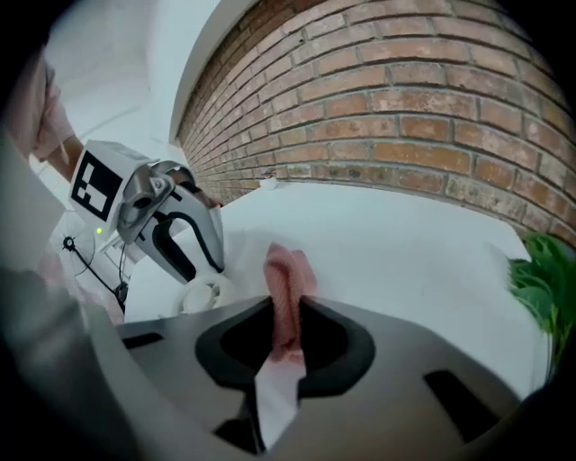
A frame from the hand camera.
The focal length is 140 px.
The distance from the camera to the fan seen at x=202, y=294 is 0.120 meters.
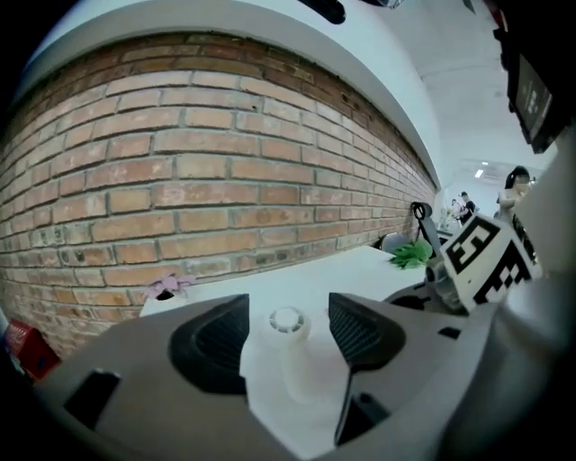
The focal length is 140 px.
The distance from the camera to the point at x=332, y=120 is 0.374 meters.
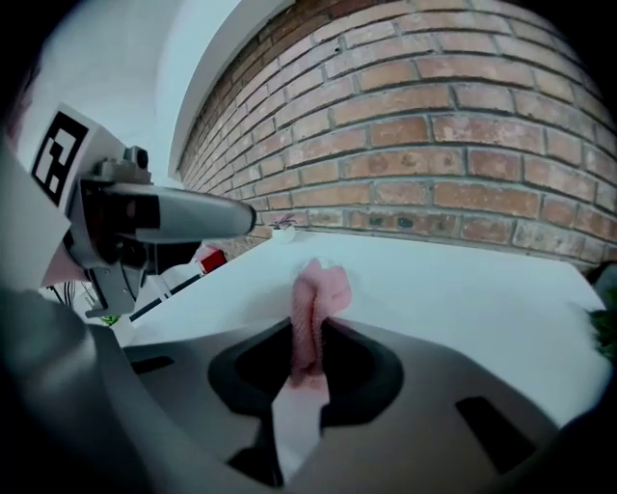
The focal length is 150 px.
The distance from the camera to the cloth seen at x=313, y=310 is 0.094 meters.
